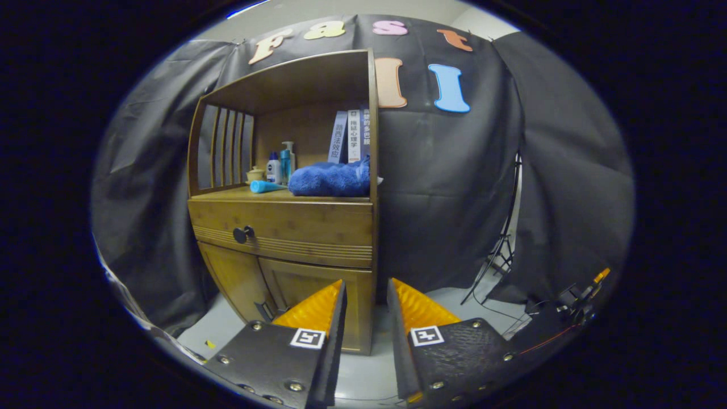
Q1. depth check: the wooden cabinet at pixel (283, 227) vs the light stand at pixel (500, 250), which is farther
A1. The light stand, I'd say.

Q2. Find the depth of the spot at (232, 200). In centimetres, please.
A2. 34 centimetres, roughly.

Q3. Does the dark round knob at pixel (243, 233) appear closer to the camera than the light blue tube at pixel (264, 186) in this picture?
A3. yep

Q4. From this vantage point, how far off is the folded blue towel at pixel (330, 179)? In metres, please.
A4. The camera is 0.32 metres from the folded blue towel at pixel (330, 179).

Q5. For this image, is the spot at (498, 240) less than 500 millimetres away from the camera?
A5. nope

